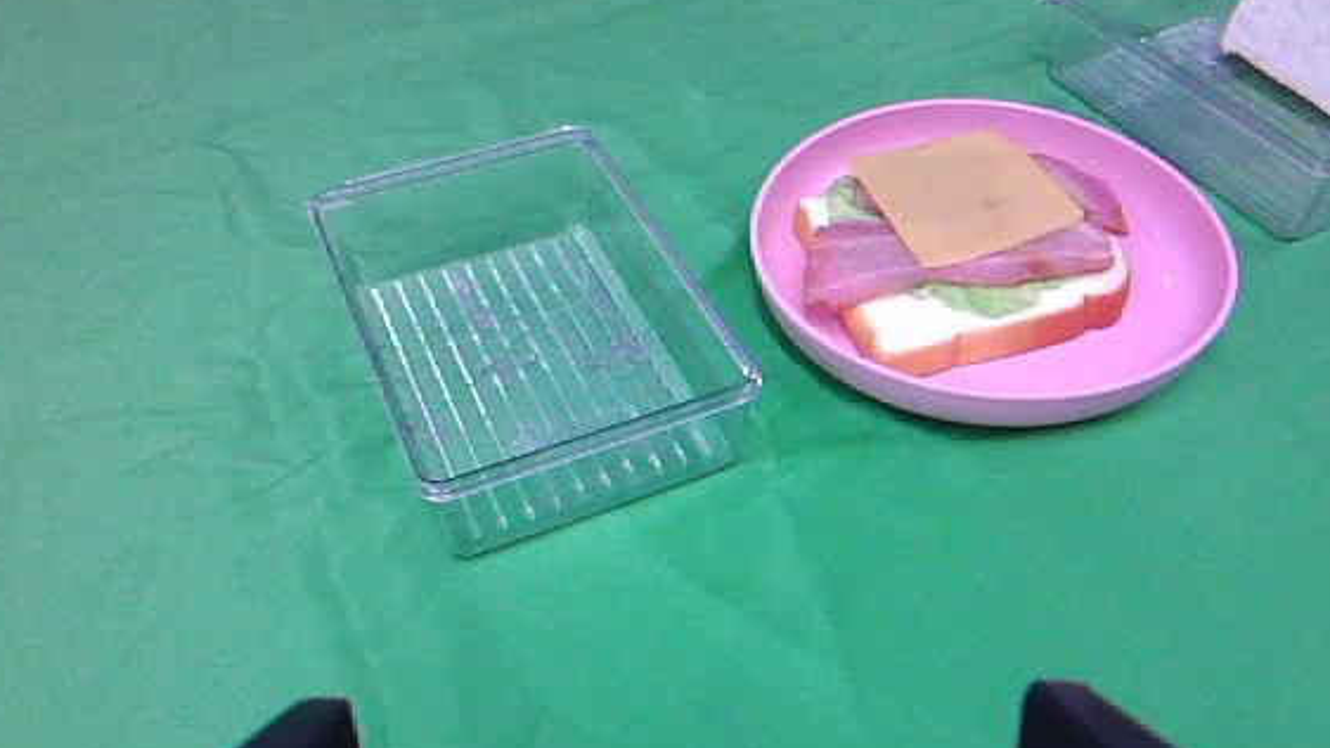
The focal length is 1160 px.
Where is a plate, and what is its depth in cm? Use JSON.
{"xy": [1184, 256], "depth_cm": 53.5}
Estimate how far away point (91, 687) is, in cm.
41.0
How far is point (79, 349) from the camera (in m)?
0.523
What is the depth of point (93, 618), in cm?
42.8
